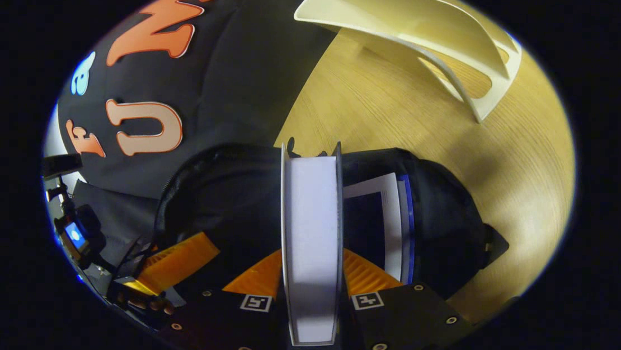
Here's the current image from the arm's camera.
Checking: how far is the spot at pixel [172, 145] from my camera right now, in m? 0.530 metres.
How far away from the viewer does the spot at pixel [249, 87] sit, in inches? 18.2 inches.
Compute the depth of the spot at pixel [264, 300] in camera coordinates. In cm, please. 6.3 centimetres.
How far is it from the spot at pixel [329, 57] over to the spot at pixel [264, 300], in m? 0.558 metres.
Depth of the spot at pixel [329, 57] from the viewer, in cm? 40.1 centimetres.
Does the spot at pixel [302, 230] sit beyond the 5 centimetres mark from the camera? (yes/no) Yes.
